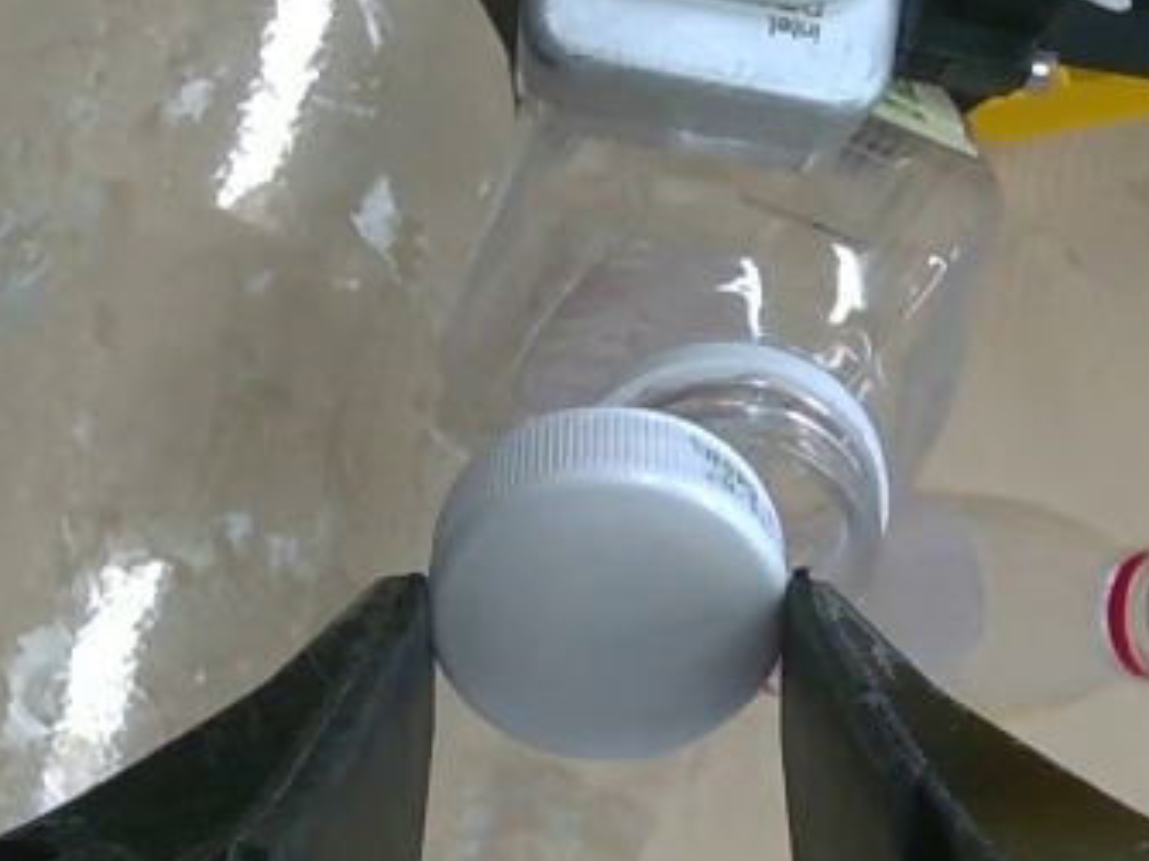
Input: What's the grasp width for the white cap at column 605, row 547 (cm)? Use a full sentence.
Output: Side to side, the width of the white cap at column 605, row 547 is about 3.5 centimetres.
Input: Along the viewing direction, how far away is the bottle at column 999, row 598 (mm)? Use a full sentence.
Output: In this image, the depth of the bottle at column 999, row 598 is roughly 326 millimetres.
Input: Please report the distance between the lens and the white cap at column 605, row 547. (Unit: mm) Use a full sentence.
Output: The depth of the white cap at column 605, row 547 is 134 millimetres.
